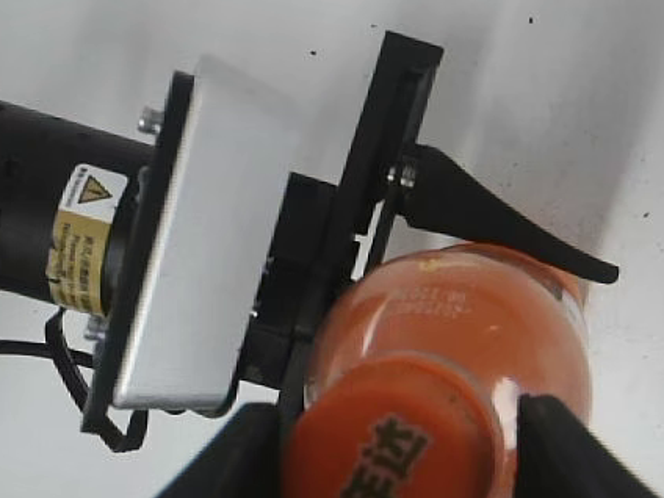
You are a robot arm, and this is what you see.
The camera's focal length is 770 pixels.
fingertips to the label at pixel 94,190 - 137 mm
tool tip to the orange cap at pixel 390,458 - 20 mm
